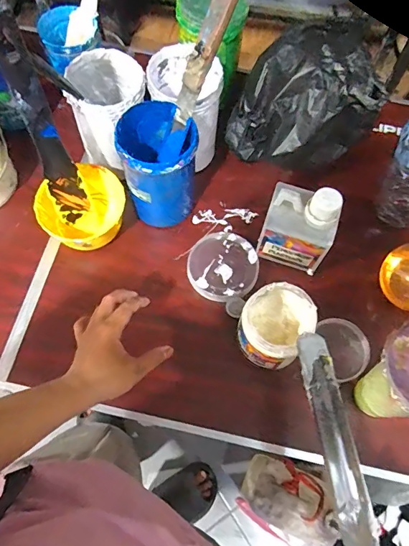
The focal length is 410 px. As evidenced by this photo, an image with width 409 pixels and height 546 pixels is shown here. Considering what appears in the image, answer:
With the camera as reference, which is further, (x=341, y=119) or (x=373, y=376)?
(x=341, y=119)

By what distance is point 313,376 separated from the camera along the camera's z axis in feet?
1.299

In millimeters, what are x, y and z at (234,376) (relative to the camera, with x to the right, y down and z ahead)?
(39, 131, 525)

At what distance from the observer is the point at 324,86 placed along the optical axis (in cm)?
50.5

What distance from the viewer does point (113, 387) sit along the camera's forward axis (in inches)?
15.97

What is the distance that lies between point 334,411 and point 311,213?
0.746 feet

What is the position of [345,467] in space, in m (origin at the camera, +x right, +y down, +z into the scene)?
(0.117, 0.161, 0.343)

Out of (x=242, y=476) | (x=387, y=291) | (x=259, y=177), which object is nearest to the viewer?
(x=387, y=291)

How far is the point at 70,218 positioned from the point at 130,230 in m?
0.084

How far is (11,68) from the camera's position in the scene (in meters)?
0.382

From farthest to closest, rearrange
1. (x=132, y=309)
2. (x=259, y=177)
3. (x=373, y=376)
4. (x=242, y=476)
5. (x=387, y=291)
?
(x=242, y=476) → (x=259, y=177) → (x=387, y=291) → (x=373, y=376) → (x=132, y=309)

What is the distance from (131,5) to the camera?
4.601ft

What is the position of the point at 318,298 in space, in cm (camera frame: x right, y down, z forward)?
(15.7, 3.5, 56.7)

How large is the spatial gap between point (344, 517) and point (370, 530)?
0.066ft

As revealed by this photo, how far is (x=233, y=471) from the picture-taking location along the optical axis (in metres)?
1.087

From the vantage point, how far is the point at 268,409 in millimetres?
503

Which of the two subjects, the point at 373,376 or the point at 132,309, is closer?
the point at 132,309

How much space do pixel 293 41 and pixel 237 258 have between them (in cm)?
27.9

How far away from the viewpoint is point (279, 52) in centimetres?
51.9

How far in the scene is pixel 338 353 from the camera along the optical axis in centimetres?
52.6

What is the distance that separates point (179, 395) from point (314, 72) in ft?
1.407

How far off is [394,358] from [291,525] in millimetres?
608

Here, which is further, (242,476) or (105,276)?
(242,476)
